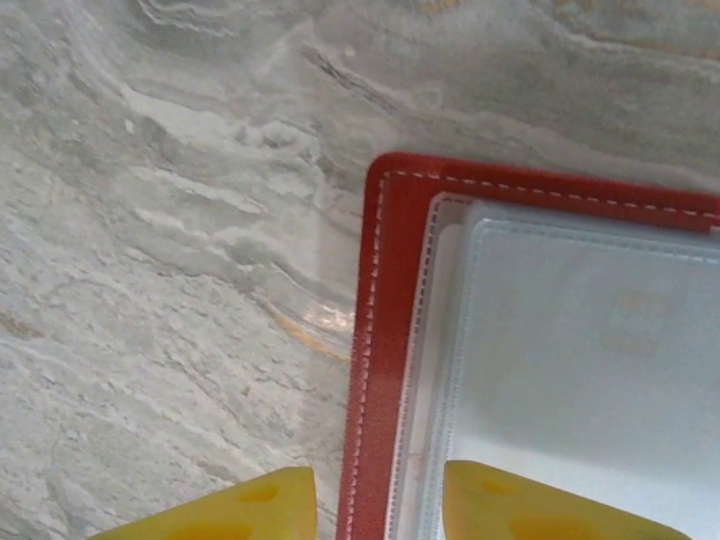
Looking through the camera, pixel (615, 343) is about 90 mm away.
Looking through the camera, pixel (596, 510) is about 69 mm away.
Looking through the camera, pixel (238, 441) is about 142 mm away.
